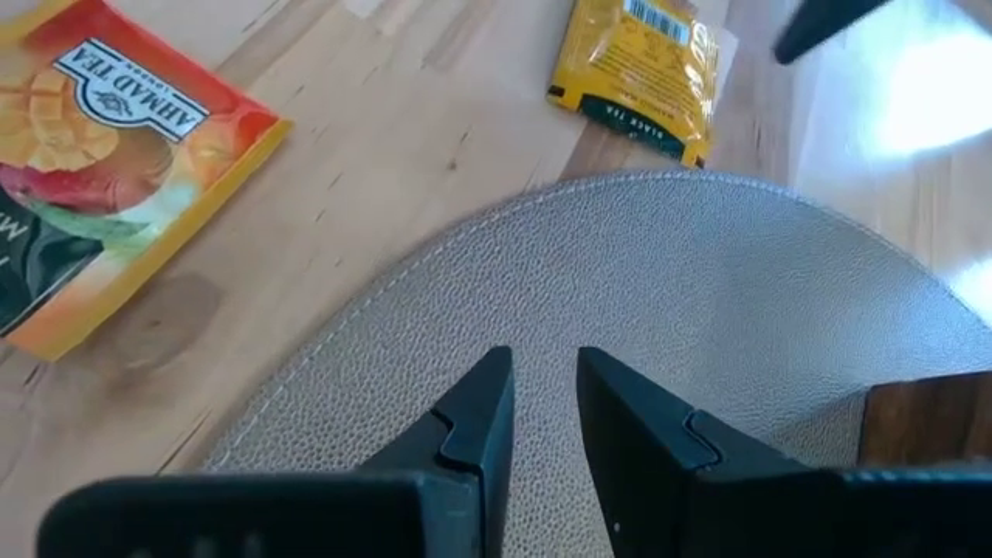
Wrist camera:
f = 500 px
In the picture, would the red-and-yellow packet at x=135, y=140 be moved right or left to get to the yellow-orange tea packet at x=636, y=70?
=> Right.
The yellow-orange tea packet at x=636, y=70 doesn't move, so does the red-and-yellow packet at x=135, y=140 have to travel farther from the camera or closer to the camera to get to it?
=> Farther.
